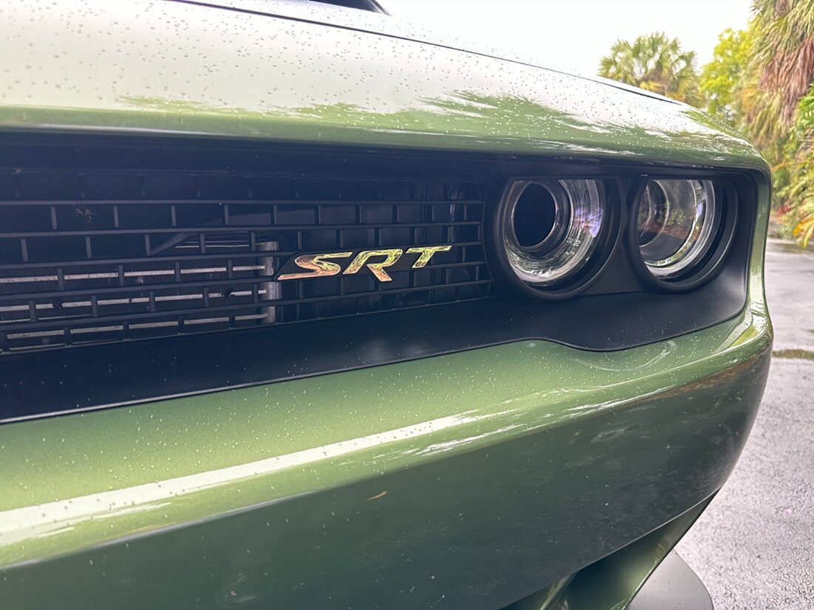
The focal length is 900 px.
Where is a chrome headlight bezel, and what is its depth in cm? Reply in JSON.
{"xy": [558, 236], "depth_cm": 111.9}
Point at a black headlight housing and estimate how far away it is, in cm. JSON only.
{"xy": [614, 232], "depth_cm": 109.2}
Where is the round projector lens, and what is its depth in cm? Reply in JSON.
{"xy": [551, 228], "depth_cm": 112.1}
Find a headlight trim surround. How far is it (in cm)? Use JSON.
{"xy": [595, 255], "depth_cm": 110.9}
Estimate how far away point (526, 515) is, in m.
0.924
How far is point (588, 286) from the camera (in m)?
1.114
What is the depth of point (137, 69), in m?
0.770
